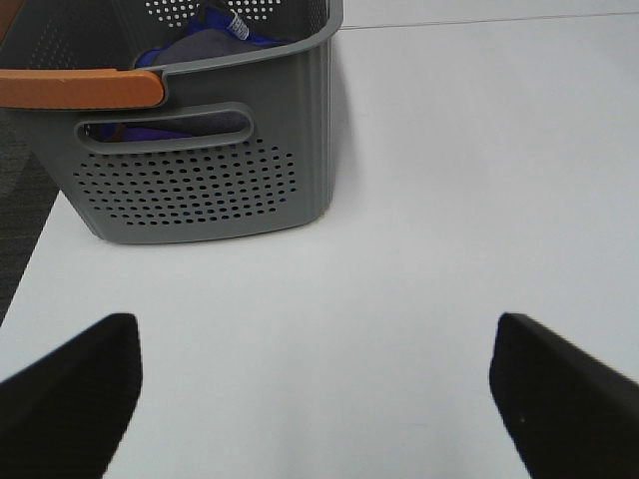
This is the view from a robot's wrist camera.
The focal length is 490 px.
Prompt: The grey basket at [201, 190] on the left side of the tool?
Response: yes

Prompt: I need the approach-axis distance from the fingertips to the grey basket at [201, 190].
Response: about 267 millimetres

